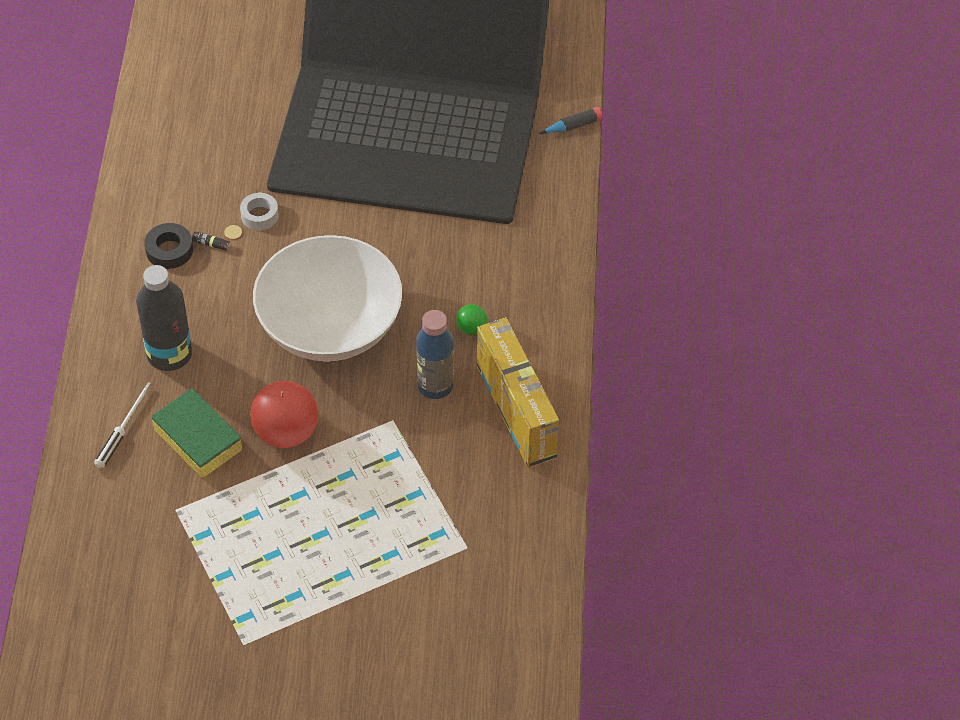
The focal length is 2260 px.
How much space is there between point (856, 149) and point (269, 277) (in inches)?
60.11

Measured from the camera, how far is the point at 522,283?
299.3cm

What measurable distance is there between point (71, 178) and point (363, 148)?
3.574ft

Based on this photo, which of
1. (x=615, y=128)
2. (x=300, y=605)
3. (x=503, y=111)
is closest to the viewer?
(x=300, y=605)

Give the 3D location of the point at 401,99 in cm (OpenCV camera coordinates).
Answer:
(-11.0, -36.4, 316.3)

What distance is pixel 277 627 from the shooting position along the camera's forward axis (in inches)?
105.90

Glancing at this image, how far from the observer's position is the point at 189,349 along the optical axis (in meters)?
2.904

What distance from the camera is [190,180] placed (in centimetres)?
309.2

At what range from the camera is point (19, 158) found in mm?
4067

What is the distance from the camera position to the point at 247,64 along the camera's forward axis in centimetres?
321.8

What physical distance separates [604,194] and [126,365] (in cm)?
134.0

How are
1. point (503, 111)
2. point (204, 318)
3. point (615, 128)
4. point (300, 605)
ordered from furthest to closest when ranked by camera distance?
point (615, 128), point (503, 111), point (204, 318), point (300, 605)

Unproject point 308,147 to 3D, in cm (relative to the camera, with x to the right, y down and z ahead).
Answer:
(-23.6, -29.2, 311.2)

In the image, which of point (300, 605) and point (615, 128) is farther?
point (615, 128)

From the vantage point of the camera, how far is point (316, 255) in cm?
296.3

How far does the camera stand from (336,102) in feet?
10.365

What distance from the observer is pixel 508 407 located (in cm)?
282.0

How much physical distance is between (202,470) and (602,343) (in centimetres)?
118.8

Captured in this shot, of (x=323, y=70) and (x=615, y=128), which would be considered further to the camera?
(x=615, y=128)

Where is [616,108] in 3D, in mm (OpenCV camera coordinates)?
(250, -461, 4147)

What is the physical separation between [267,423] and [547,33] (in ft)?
2.648

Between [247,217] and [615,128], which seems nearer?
[247,217]

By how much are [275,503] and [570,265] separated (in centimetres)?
52.8
